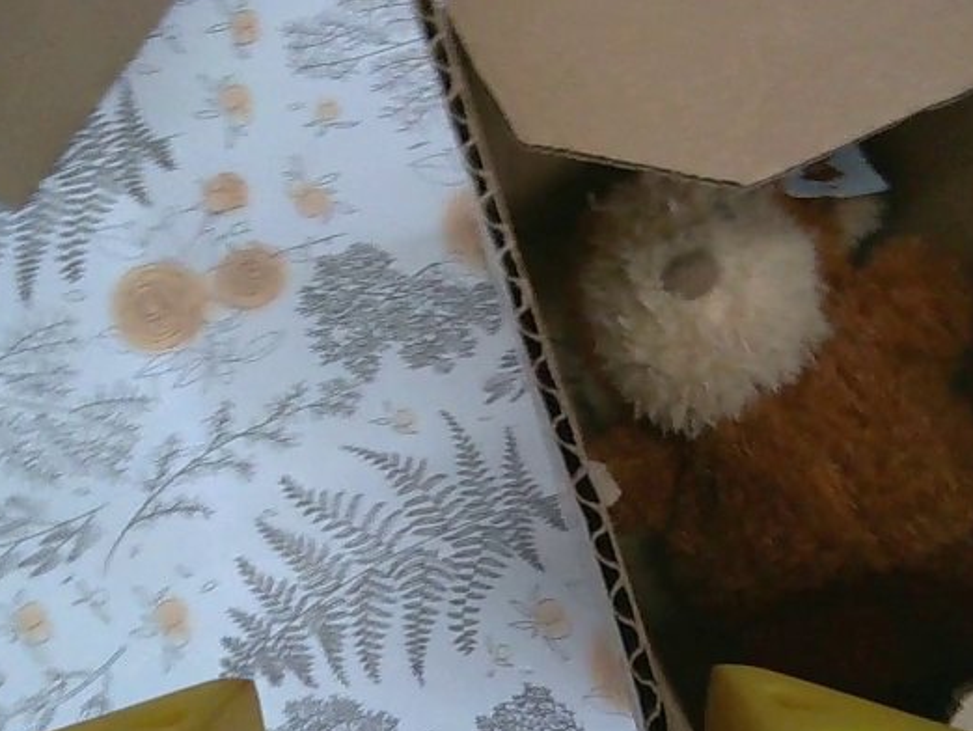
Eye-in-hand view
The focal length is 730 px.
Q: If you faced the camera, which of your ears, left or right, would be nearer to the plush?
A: left
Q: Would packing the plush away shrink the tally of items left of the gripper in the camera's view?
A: no
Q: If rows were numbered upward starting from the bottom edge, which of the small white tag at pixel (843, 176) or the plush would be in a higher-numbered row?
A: the small white tag
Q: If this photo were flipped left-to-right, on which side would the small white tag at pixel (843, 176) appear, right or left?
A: left
